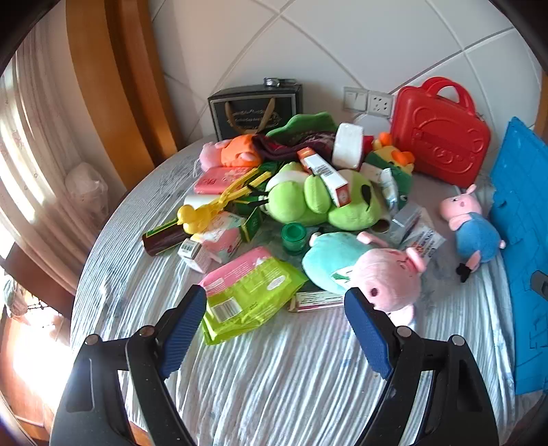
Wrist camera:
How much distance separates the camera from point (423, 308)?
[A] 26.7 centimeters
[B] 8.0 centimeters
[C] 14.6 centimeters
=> A
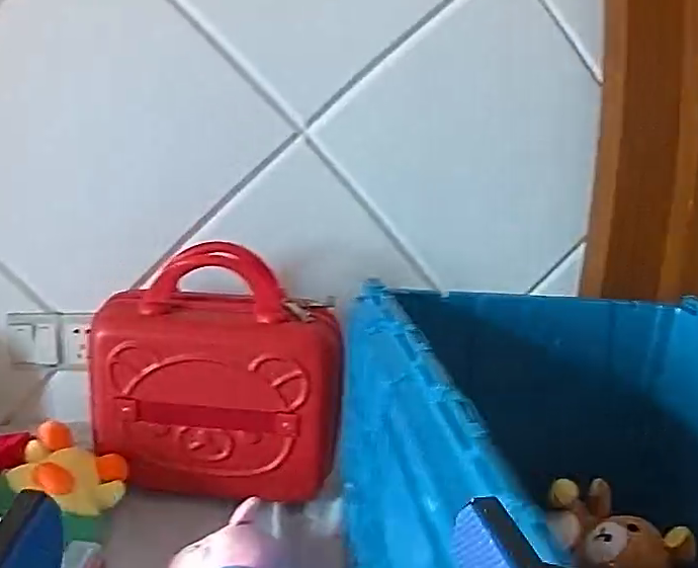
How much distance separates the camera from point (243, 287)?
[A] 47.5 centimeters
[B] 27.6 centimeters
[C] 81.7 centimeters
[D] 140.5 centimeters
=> C
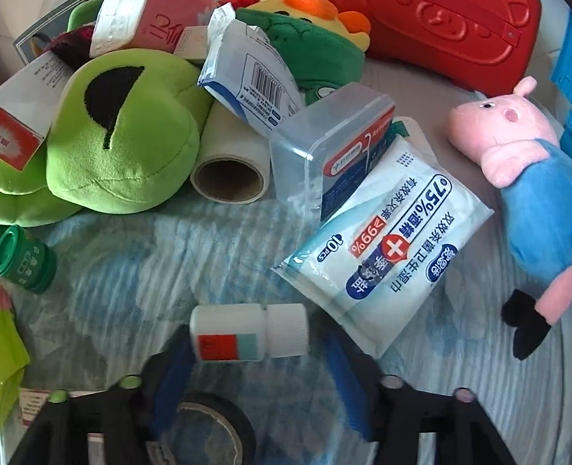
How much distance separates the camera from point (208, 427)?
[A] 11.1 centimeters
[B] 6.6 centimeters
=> A
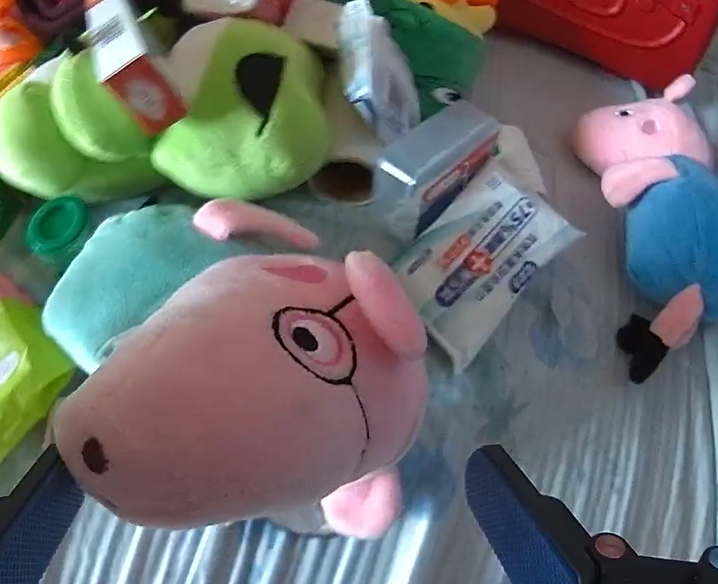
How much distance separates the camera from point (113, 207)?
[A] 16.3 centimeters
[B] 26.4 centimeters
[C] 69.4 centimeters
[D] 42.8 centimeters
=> B
